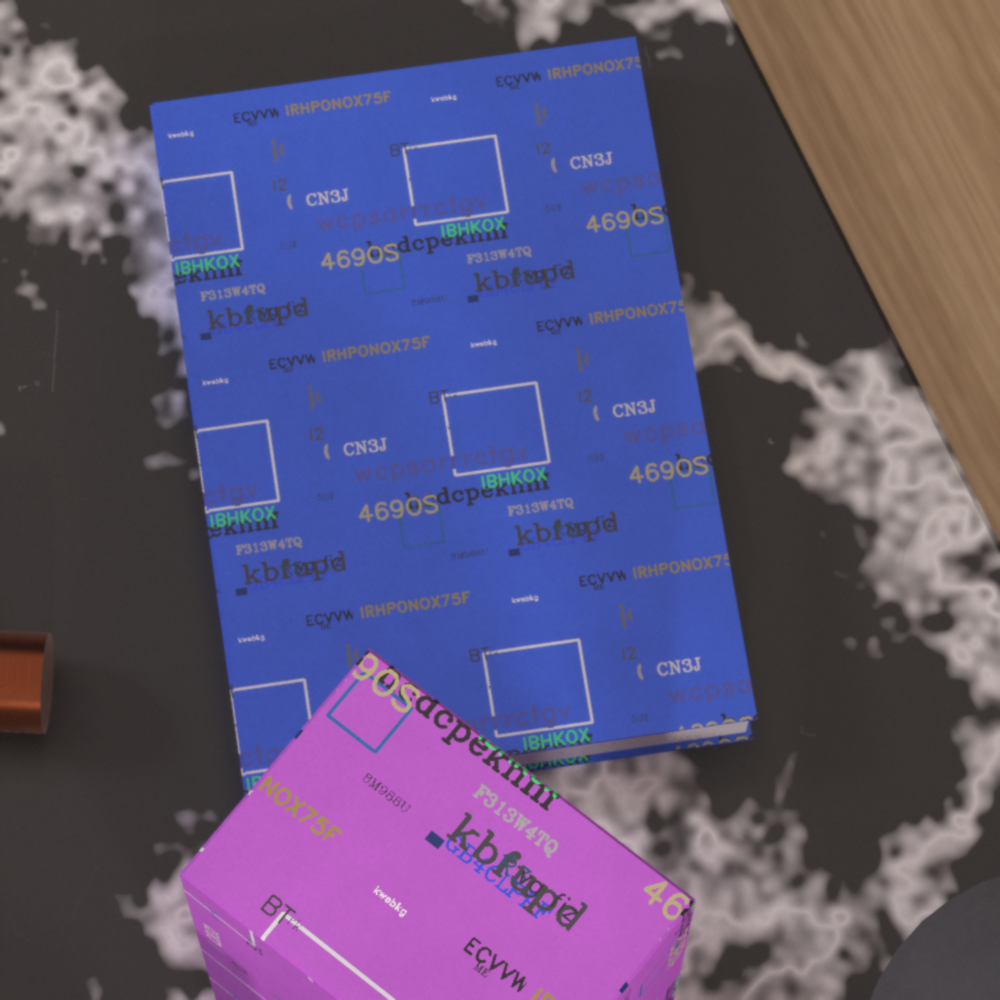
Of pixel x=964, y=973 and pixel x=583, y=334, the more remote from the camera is pixel x=583, y=334.
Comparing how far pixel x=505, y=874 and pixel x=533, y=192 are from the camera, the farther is pixel x=533, y=192.
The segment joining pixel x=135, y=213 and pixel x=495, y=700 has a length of 17.7 centimetres.
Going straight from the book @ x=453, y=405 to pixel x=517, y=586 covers 5.3 centimetres.
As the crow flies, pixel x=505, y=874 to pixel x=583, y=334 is 24.4 centimetres.
